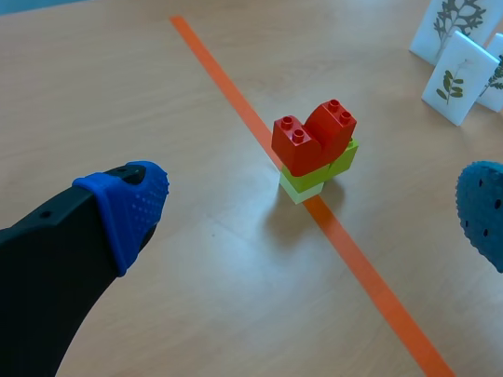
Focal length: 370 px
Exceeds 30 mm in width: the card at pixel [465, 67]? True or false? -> True
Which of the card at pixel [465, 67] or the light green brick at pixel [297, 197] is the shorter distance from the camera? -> The light green brick is nearer.
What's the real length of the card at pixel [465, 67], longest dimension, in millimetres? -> around 93 mm
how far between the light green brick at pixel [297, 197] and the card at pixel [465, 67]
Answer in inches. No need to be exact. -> roughly 10 in
